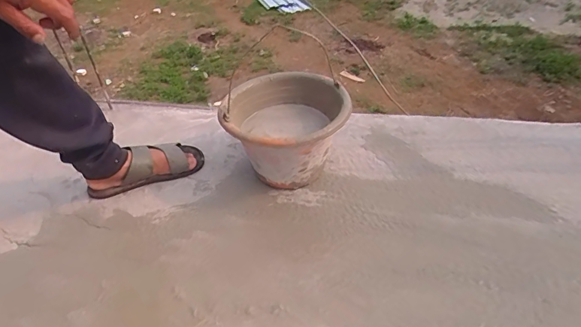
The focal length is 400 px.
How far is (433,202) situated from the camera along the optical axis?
0.784m

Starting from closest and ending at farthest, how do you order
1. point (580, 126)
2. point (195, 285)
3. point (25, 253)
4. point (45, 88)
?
1. point (45, 88)
2. point (195, 285)
3. point (25, 253)
4. point (580, 126)

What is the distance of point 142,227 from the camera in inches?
30.20

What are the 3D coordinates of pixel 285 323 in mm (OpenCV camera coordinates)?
(-9, 245, 611)

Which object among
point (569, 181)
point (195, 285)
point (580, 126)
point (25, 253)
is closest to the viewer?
point (195, 285)

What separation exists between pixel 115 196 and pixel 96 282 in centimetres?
21.5

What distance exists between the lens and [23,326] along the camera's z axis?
0.620 m

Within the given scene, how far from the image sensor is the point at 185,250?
28.57 inches

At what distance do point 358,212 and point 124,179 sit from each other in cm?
49.3

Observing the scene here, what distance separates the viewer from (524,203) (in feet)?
2.581

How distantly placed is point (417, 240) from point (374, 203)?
0.108 m

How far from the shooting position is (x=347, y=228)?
751 millimetres

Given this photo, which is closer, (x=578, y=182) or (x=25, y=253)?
(x=25, y=253)

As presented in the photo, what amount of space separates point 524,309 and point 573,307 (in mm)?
65

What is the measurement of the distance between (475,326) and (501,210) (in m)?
0.255

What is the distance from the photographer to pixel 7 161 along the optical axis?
947 mm

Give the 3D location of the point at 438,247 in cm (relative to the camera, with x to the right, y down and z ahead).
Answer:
(25.5, 14.6, 71.3)

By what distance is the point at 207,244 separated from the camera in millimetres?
736

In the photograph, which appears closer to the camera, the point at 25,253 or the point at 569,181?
the point at 25,253

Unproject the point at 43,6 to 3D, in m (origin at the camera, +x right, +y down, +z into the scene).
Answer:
(-0.308, -0.196, 0.471)

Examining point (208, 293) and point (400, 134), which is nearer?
point (208, 293)

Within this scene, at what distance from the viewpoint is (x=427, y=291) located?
647 mm

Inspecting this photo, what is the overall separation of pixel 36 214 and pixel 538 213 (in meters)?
1.000
